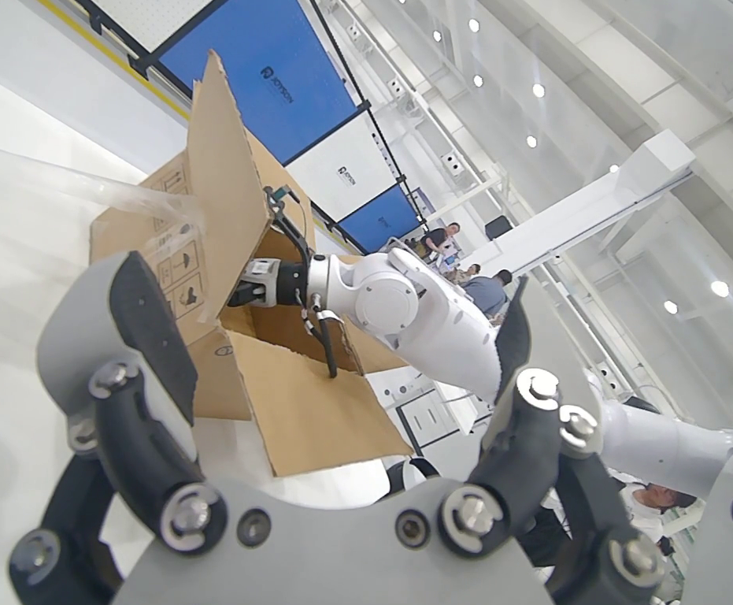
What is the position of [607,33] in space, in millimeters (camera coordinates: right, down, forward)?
(3278, -3618, 4788)

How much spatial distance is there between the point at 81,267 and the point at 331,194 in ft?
12.798

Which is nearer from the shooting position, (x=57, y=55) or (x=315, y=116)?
(x=57, y=55)

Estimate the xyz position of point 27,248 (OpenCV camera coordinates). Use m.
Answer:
(-0.339, -0.051, 0.335)

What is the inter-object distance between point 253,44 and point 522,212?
19.301 feet

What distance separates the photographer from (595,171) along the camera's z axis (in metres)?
5.861

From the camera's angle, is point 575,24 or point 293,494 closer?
point 293,494

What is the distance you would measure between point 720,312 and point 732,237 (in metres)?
1.129

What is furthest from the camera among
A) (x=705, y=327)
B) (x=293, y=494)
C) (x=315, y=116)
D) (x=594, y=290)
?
(x=594, y=290)

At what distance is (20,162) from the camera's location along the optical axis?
36.6 centimetres

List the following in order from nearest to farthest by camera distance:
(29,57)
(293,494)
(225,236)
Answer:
(225,236) < (293,494) < (29,57)

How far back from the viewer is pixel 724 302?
527.4 cm

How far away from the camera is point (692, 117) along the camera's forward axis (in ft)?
14.956

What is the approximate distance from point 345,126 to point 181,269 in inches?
132.09

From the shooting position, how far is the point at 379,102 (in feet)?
21.047

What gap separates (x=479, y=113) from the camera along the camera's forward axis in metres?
6.933

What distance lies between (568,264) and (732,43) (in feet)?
13.016

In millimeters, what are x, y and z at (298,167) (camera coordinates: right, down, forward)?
(-646, -1306, 3500)

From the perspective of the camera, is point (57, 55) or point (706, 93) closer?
point (57, 55)

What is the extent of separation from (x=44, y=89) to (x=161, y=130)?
0.727 m

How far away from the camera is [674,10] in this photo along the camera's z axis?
162.35 inches

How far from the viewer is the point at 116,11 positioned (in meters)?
1.752

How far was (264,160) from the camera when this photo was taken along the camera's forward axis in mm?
553
